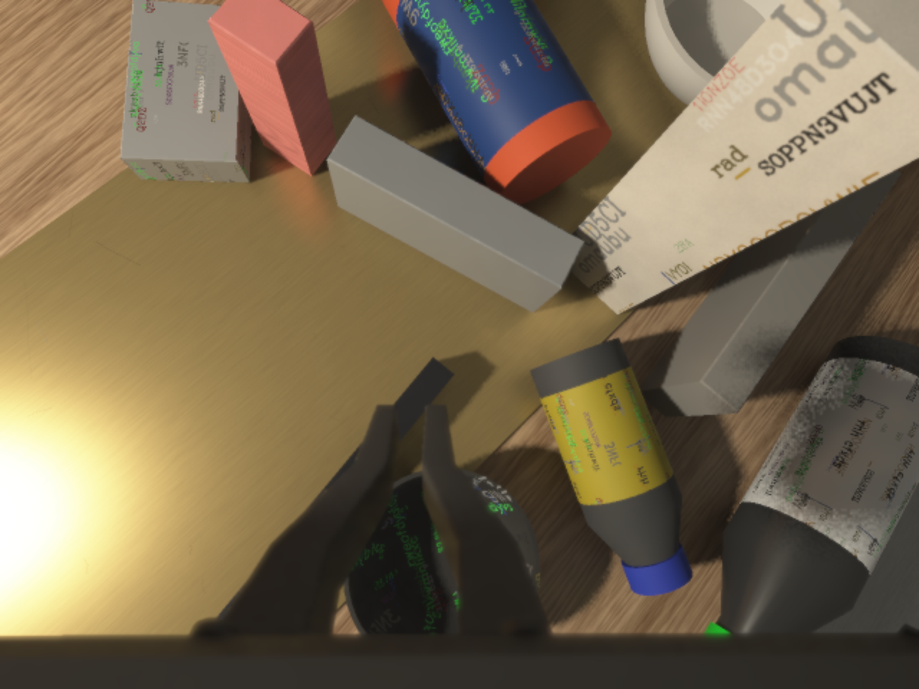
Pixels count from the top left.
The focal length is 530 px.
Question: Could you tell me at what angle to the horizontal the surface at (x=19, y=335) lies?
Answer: 0°.

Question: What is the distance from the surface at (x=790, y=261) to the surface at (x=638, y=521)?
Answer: 14.0 cm.

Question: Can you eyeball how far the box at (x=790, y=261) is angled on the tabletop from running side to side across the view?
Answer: 50°.

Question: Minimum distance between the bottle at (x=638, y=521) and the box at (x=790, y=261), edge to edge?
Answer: 1.2 cm.

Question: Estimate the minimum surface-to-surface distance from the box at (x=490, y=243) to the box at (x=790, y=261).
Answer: 7.2 cm.

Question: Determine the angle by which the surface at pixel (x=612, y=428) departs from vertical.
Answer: 80°.

